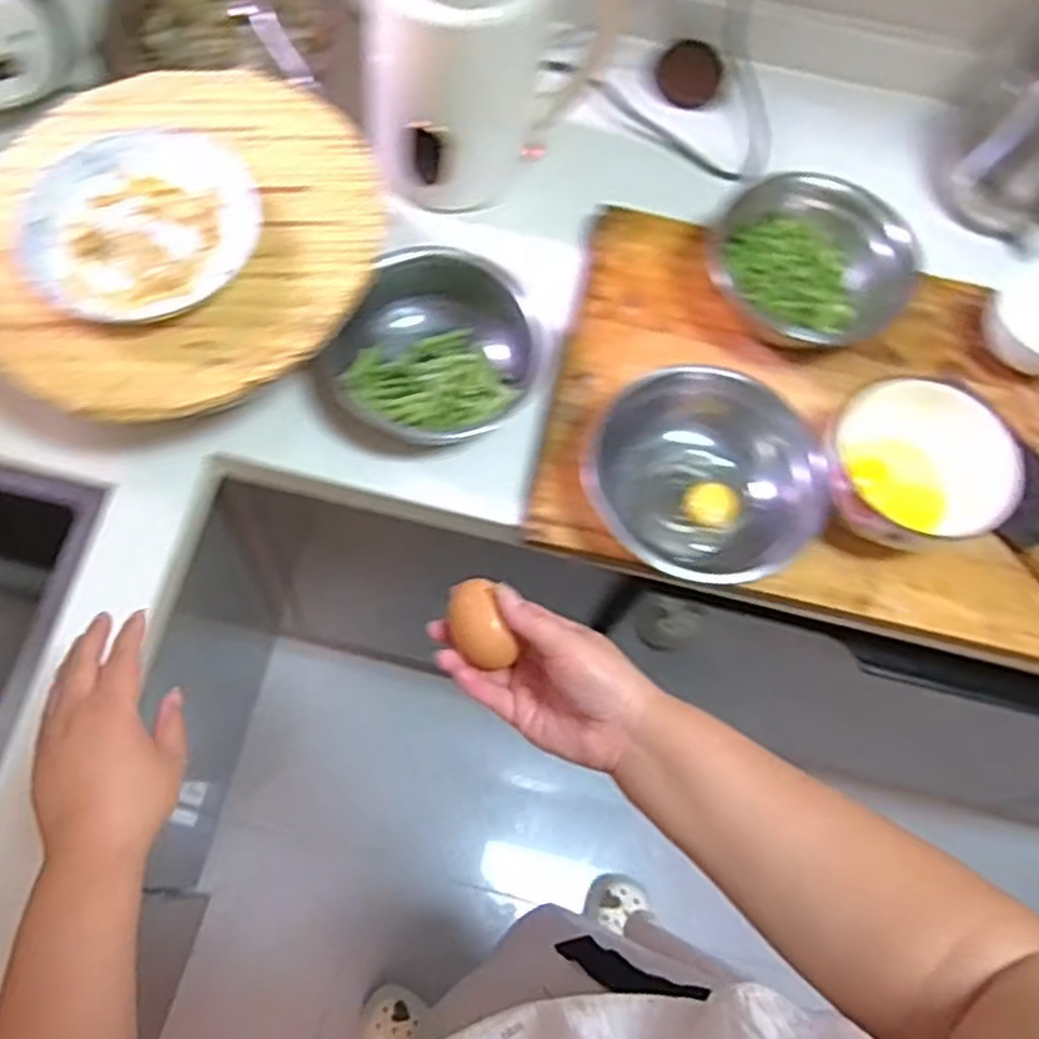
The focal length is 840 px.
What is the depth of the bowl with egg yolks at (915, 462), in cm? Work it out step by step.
Opposite edges: (830, 462), (1025, 463)
True size ≈ 15.8 cm
Size in the image = √((1025 - 830)² + (463 - 462)²) = 195 px
Distance from the camera = focal length × true size / size in the image = 840 × 15.8 / 195 = 68.1 cm
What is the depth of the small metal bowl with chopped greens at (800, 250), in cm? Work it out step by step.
Opposite edges: (707, 260), (922, 260)
True size ≈ 19.1 cm
Size in the image = 922 - 707 = 215 px
Distance from the camera = focal length × true size / size in the image = 840 × 19.1 / 215 = 74.6 cm
